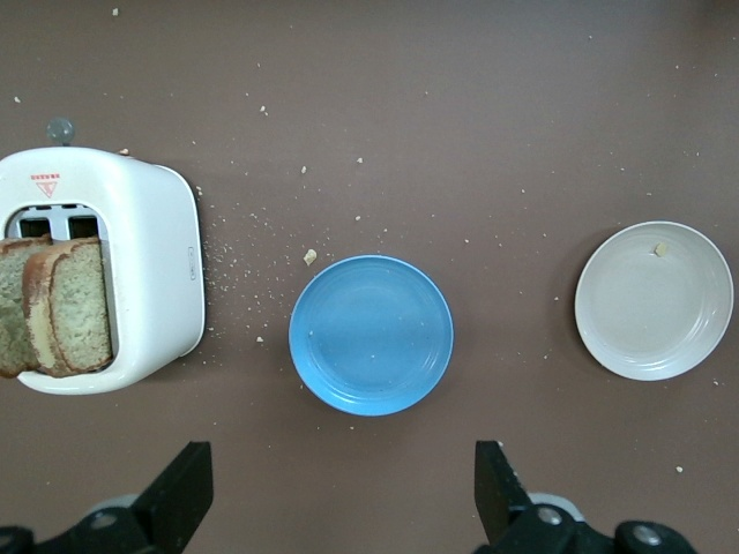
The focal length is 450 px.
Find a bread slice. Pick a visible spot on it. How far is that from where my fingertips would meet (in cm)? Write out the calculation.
Where the fingertips would meet: at (345, 451), depth ~ 16.4 cm
Bread slice: at (65, 306), depth ~ 34.3 cm
Forward = object depth - fingertip depth = 34.3 - 16.4 = 17.9 cm
Right of the fingertips ~ -22.8 cm
Down from the fingertips ~ -4.3 cm
Straight-line distance = sqrt(forward**2 + right**2 + down**2) = sqrt(17.9**2 + (-22.8)**2 + (-4.3)**2) = 29.3 cm
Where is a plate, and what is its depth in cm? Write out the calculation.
Location: (655, 289)
Opposite edges: (654, 222), (654, 380)
Size in pixels = 380 - 222 = 158 px
Physical size ~ 19.7 cm
Distance = focal length * physical size / size in pixels = 450 * 19.7 / 158 = 56.1 cm
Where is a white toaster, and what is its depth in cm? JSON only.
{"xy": [67, 193], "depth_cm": 38.1}
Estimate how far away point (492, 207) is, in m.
0.550
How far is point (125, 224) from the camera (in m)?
0.389
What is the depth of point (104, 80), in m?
0.525
